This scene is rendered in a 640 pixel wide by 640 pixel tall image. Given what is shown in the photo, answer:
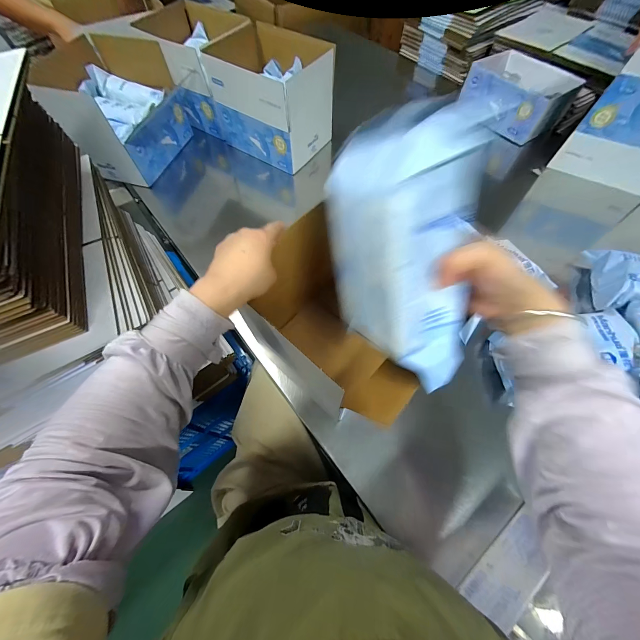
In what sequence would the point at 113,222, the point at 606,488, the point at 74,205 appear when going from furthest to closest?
the point at 113,222 > the point at 74,205 > the point at 606,488

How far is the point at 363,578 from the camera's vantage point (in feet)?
0.577

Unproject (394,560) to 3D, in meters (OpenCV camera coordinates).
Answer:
(0.053, 0.169, 0.200)

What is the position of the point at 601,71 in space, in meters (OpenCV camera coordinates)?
(0.794, -0.703, 0.799)

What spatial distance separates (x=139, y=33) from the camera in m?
0.711

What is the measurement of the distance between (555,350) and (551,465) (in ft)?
0.309

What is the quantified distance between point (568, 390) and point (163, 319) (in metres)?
0.345

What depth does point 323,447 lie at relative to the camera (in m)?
0.454

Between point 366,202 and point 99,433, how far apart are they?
0.944ft

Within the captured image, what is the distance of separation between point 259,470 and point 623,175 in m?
1.051

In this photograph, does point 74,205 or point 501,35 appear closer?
point 74,205

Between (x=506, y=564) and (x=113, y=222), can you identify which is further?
(x=113, y=222)

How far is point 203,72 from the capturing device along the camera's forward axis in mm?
665

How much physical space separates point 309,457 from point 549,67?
45.87 inches

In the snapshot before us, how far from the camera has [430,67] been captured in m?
1.003

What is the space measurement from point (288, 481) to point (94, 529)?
13.04 inches

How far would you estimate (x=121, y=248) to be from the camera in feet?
1.509

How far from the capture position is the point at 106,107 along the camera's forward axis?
68.9 cm

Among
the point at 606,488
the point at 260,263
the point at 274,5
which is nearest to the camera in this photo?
the point at 606,488

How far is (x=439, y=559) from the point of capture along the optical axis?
42.1 cm

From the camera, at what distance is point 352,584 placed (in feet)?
0.556

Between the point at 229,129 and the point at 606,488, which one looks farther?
the point at 229,129

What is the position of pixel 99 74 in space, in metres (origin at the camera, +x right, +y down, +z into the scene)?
(-0.552, -0.614, 0.708)
